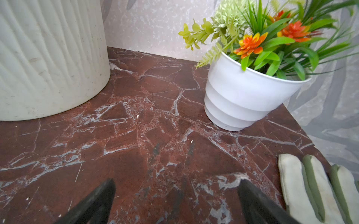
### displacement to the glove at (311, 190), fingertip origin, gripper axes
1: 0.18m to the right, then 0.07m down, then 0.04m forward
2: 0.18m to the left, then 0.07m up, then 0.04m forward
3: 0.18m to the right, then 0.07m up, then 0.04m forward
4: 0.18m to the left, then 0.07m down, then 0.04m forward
1

